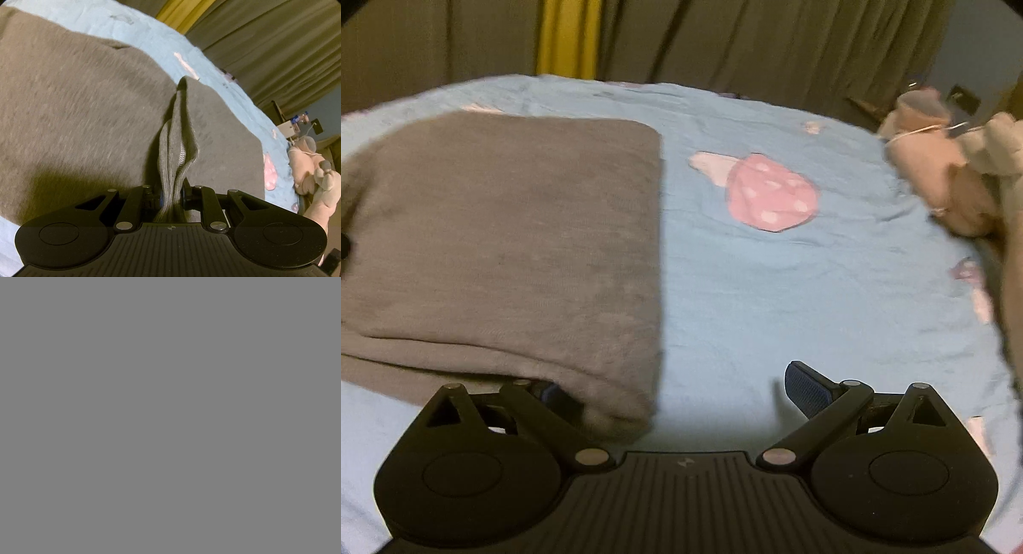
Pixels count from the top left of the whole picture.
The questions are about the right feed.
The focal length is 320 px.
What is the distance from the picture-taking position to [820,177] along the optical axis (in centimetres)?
39.1

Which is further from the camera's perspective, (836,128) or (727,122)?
(836,128)

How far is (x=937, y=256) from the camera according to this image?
1.145ft

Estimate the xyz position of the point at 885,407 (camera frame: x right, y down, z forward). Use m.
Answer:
(0.060, 0.035, 0.076)

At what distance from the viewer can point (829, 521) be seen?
38 mm

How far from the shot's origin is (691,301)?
0.225 meters

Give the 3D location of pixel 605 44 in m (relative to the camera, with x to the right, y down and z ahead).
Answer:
(-0.295, -0.892, 0.860)

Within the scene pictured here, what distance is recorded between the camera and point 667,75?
3.447 ft

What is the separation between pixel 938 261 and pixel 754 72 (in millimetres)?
1143

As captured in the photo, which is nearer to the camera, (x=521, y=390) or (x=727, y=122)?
(x=521, y=390)

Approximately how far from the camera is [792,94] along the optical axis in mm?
1157

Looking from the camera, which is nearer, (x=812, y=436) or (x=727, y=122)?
(x=812, y=436)

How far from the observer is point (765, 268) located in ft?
0.858

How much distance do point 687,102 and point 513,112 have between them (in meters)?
0.284

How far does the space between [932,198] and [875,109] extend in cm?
101.8

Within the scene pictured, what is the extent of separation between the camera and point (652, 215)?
0.756ft

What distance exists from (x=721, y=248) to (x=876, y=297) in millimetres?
163
